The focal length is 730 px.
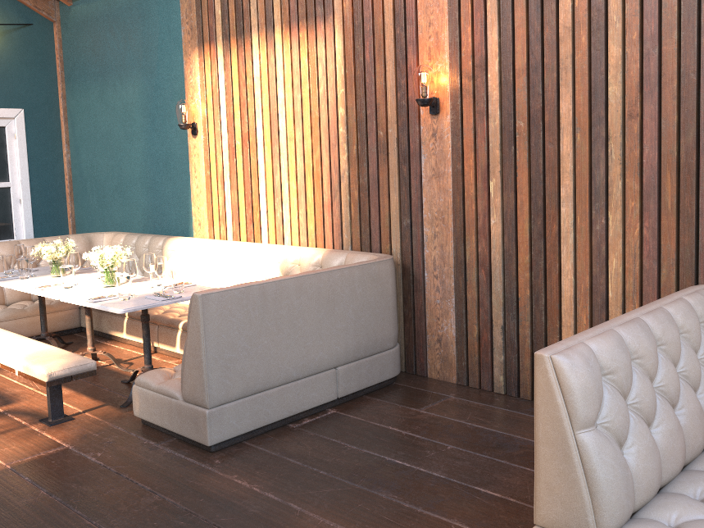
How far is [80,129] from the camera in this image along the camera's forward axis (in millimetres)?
8227

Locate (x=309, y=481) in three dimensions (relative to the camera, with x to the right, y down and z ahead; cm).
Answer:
(-20, 103, 350)

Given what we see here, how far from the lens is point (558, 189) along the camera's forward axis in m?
4.17

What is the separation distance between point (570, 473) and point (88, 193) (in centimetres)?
711

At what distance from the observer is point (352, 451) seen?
383cm

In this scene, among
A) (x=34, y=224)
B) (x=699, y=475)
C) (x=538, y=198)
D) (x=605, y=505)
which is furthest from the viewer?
(x=34, y=224)

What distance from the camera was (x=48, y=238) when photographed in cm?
723

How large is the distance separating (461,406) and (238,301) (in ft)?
5.03

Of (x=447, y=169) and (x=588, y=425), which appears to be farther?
(x=447, y=169)

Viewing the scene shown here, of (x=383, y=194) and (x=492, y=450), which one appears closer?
(x=492, y=450)

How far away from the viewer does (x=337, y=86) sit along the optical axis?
5.30 metres

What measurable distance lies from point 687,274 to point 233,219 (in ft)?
12.6

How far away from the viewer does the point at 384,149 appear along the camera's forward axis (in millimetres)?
5034

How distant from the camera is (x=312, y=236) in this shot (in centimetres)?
567

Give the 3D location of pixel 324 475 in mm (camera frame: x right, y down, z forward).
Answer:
(-130, 1020, 3566)

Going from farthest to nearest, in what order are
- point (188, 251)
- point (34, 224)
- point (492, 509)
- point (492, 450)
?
point (34, 224), point (188, 251), point (492, 450), point (492, 509)

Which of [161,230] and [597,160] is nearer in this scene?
[597,160]

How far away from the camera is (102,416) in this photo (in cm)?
453

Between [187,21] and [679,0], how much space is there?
14.3 ft

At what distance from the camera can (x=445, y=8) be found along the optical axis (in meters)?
4.54

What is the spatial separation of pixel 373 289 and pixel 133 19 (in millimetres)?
4303

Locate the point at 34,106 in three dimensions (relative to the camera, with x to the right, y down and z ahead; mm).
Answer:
(-3587, -1778, 8218)

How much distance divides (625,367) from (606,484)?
44 centimetres
